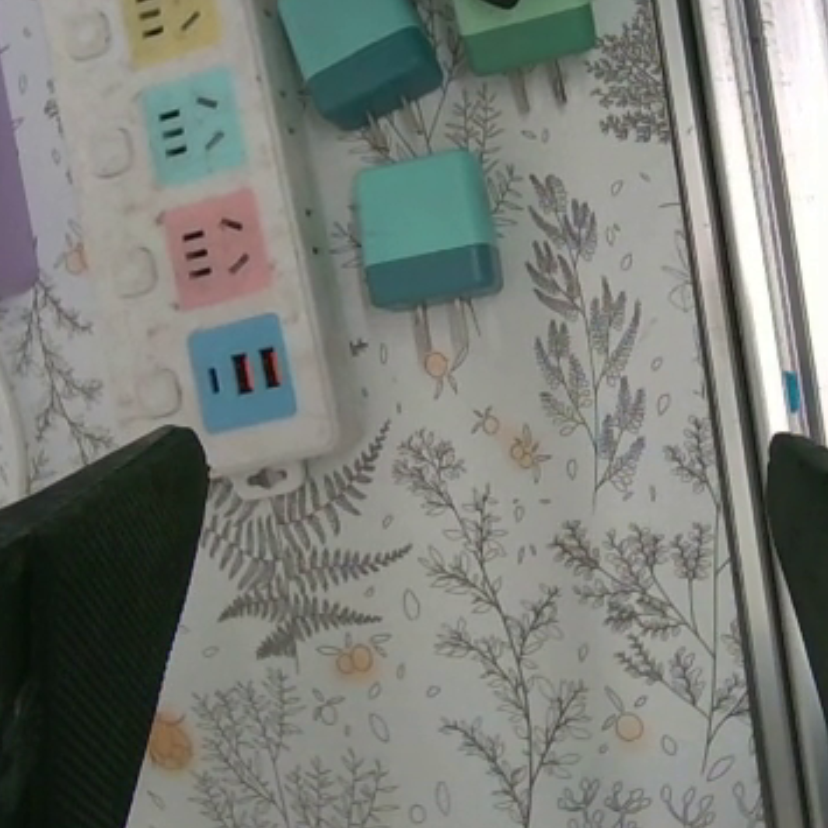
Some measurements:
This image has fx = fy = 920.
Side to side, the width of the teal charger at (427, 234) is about 4.1 cm.
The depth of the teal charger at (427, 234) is 28.9 cm.
